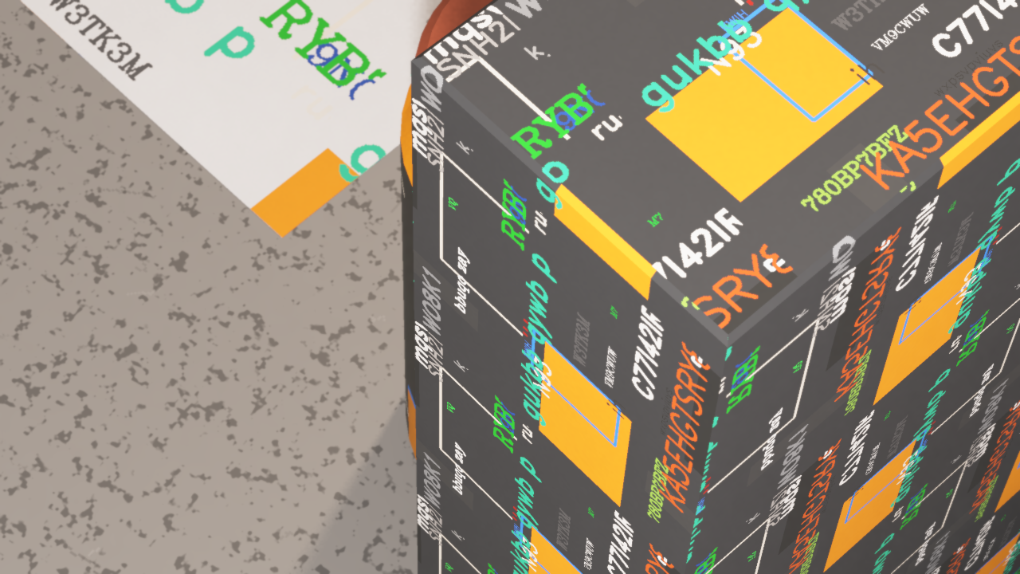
Would you say the spot at column 347, row 53 sits under 90 cm away from the camera?
Answer:
Yes.
Now determine: the spot at column 849, row 239 or the spot at column 218, row 64, which is farther from the camera?
Answer:
The spot at column 218, row 64.
Pick the nearer of the spot at column 253, row 125 and the spot at column 1014, row 569.
Answer:
The spot at column 1014, row 569.
Depth of the spot at column 319, row 96 from the viewer?
Answer:
About 63.0 cm.
Based on this photo, what's the distance between the spot at column 218, row 64 and the spot at column 849, row 239?
Answer:
About 36.5 cm.
i need the depth for the spot at column 221, row 140
Answer:
About 62.3 cm.
